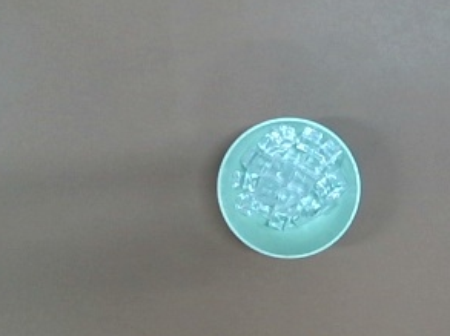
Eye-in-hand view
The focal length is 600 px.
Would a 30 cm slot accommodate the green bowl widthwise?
Yes
